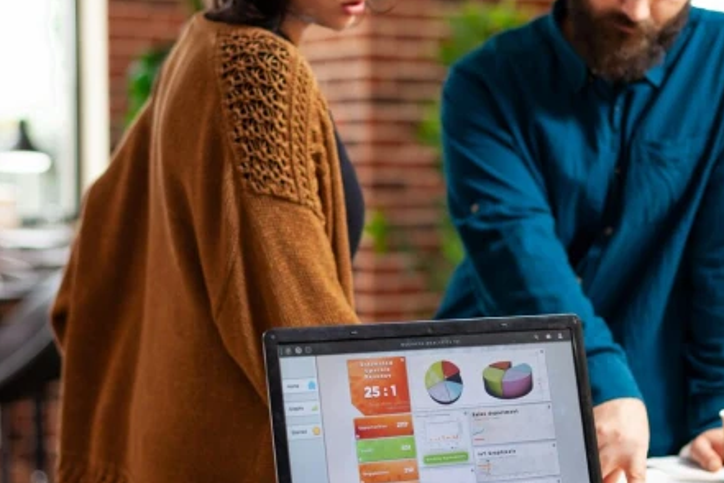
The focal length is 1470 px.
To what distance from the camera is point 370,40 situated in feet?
17.5

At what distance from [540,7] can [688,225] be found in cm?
396

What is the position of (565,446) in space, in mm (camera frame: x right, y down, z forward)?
(207, 208, 1499)

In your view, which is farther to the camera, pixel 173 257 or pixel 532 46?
pixel 532 46

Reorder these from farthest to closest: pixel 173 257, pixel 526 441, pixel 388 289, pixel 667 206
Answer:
pixel 388 289, pixel 667 206, pixel 173 257, pixel 526 441

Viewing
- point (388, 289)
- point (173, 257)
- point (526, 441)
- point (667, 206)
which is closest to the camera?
point (526, 441)

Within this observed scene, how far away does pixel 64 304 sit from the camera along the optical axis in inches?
78.1

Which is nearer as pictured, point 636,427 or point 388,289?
point 636,427

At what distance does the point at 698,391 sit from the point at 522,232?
1.14 ft

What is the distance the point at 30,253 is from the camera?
6165 mm

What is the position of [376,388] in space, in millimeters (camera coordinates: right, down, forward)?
(14, 142, 1428)

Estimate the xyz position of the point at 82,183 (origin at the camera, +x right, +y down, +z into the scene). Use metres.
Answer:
(-1.28, -0.27, 6.80)

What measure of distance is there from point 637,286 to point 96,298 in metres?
0.77

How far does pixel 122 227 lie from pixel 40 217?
495cm

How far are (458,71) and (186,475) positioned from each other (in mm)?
785

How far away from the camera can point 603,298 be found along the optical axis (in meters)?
2.13

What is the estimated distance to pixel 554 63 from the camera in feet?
7.15

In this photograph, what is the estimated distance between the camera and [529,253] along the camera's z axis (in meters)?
1.99

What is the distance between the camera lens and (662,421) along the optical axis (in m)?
2.15

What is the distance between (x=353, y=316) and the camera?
1671 mm

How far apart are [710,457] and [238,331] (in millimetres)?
648

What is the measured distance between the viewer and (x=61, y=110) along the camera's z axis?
6.80 metres

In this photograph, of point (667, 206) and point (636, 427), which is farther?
point (667, 206)
